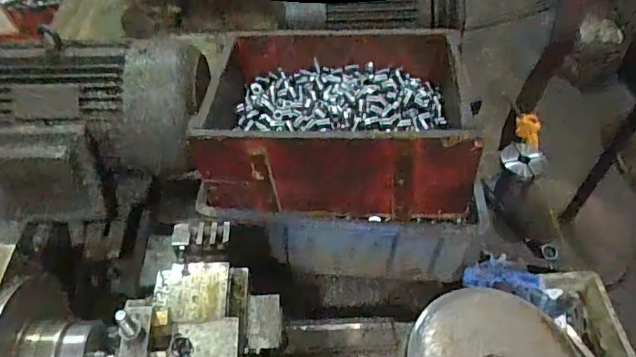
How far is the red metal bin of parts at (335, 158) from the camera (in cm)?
69.3
